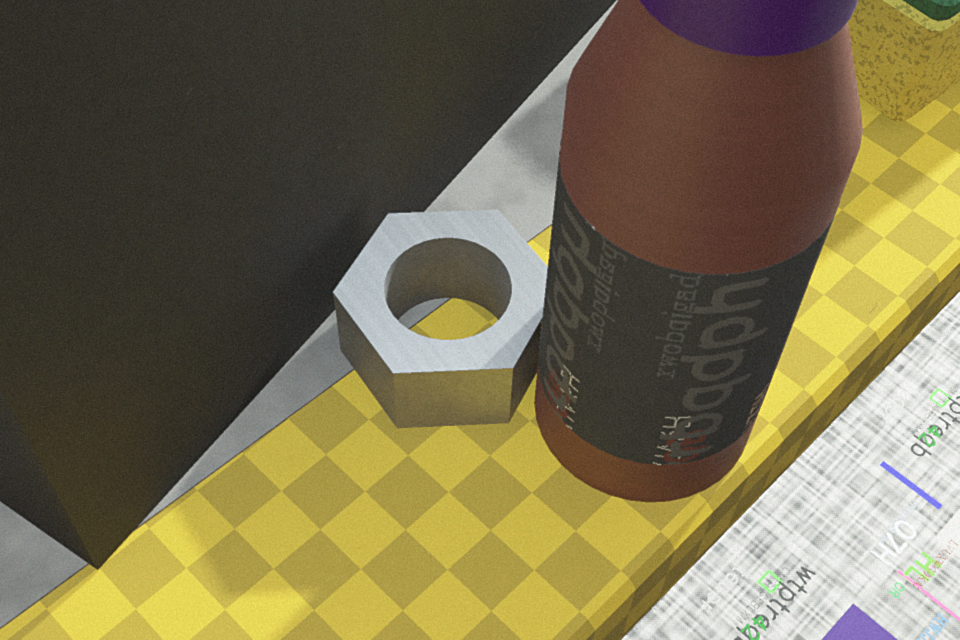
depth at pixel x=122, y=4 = 0.17m
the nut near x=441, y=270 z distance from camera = 0.26m
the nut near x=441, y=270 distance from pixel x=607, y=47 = 0.09m
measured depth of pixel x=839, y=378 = 0.26m
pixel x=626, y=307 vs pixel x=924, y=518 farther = pixel x=924, y=518
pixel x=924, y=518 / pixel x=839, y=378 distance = 0.96m
